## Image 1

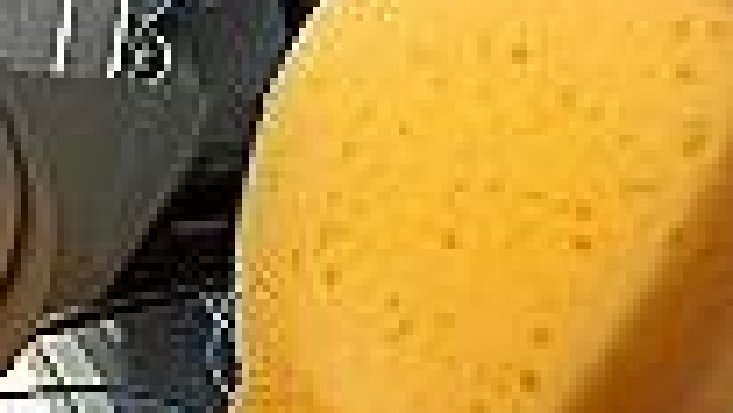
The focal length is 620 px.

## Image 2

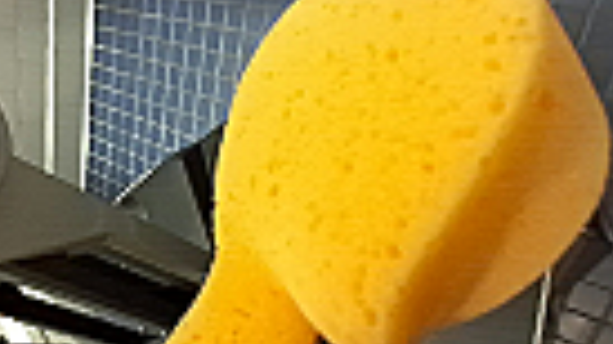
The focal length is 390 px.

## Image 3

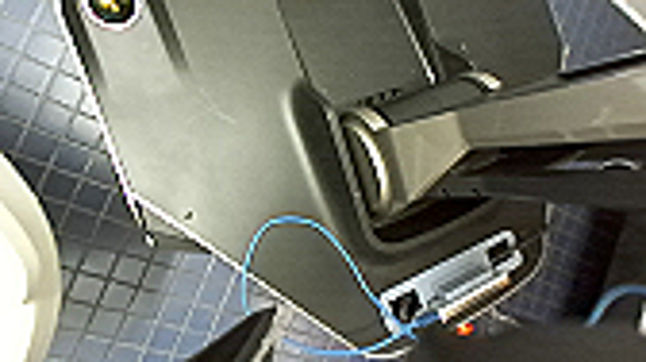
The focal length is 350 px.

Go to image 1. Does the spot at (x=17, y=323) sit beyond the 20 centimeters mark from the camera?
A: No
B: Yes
A
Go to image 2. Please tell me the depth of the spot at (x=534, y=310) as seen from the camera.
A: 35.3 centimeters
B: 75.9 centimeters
A
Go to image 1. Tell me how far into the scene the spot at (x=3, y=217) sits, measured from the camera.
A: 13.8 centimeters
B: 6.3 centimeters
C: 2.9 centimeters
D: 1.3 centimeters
A
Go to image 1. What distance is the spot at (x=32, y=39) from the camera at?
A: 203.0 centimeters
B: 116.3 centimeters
B
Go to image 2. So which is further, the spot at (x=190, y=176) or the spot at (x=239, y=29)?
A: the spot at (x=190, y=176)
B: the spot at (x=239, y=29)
B
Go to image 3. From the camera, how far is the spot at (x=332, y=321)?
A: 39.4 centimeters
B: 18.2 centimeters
A
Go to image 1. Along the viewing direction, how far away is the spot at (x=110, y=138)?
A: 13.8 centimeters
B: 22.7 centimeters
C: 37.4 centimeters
B
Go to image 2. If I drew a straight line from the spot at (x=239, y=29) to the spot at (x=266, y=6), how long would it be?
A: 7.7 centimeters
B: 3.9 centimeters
A
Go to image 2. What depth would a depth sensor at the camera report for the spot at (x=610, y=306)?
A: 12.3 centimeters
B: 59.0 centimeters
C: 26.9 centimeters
B
